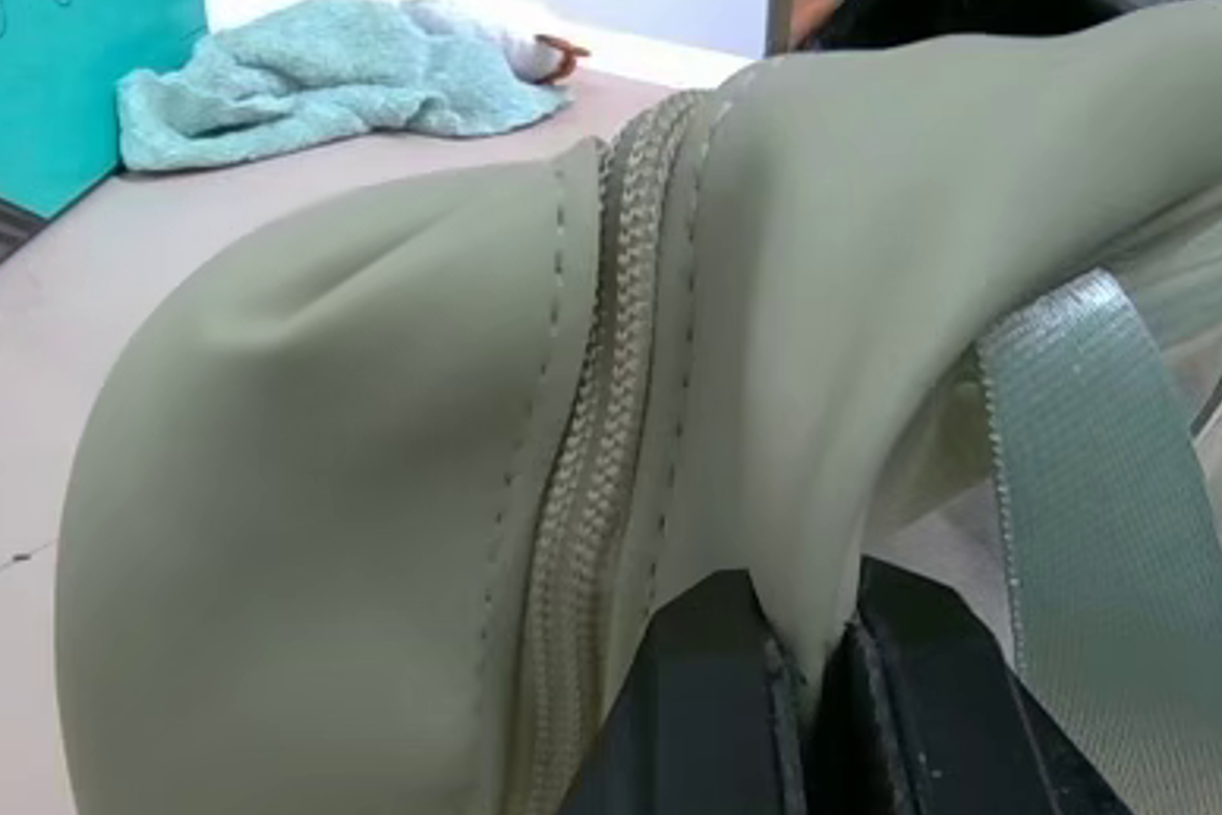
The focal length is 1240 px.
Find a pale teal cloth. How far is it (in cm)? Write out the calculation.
Location: (329, 67)
Opposite edges: (118, 98), (503, 55)
Apparent span = √((503 − 118)² + (98 − 55)²) = 387 px
Real span ≈ 18.9 cm
Distance from the camera = focal length × real span ÷ apparent span = 1240 × 18.9 ÷ 387 = 60.6 cm
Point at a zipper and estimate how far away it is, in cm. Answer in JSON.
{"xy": [590, 489], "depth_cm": 10.6}
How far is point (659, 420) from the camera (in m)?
0.104
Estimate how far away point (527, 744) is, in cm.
11.3
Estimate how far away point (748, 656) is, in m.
0.082
